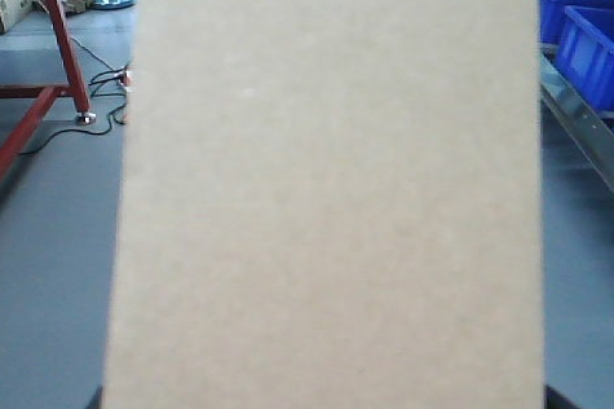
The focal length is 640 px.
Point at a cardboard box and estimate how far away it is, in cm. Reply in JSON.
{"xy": [327, 249], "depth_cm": 7.2}
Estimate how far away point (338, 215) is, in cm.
7.2
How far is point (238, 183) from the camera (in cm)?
7.2
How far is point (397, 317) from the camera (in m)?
0.072
